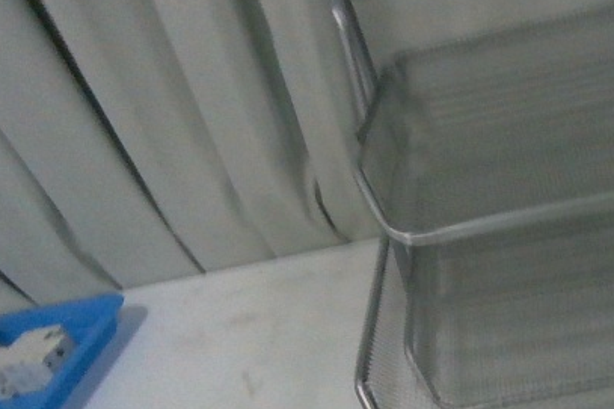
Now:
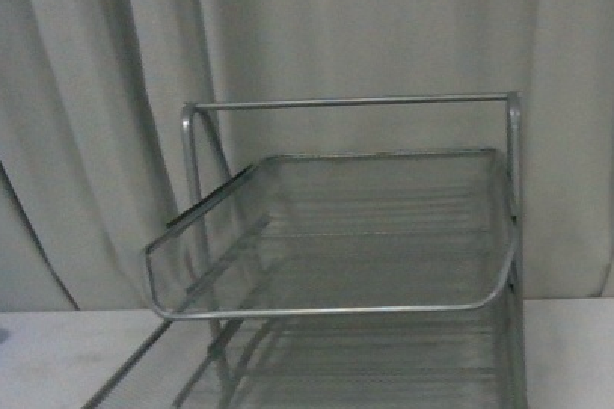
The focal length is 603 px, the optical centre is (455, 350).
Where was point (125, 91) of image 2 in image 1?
[38, 62]
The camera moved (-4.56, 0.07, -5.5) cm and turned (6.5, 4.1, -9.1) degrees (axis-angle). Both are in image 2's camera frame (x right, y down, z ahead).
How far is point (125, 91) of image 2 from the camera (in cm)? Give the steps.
Match in image 1: (38, 62)
Lens distortion: small
Without the rotation = (38, 62) rotated by (-6.5, -4.1, 9.1) degrees = (42, 66)
Shift in x = 42 - 125 = -83 px
Pixels from centre = 42 - 455 = -413 px
Depth = (focal length * move right - pixels from centre * move ahead) / shift = (603 * (-4.56) - (-413) * (-5.5)) / (-83) = (-2749.68 - 2271.5) / (-83) = -5021.18 / (-83) = 60.5 cm
